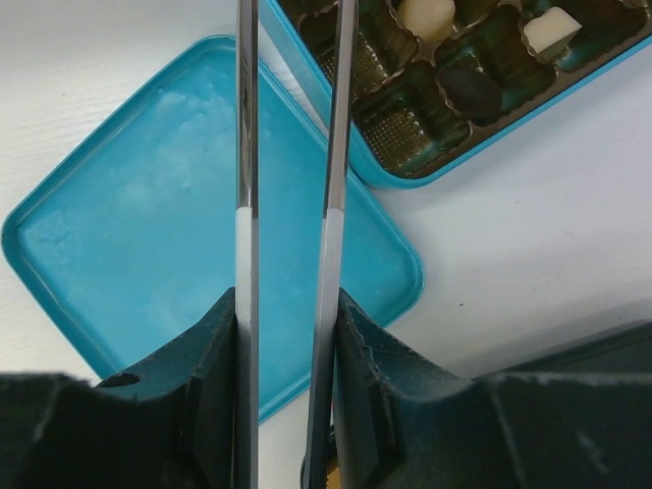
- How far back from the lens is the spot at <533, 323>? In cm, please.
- 25.9 centimetres or so.
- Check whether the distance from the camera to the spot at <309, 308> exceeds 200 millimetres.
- yes
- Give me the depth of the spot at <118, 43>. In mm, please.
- Approximately 237 millimetres.
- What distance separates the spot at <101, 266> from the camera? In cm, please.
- Maybe 24.8 centimetres.
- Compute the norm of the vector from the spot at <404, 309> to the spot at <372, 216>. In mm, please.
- It's about 55 millimetres.
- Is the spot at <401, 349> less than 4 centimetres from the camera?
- no
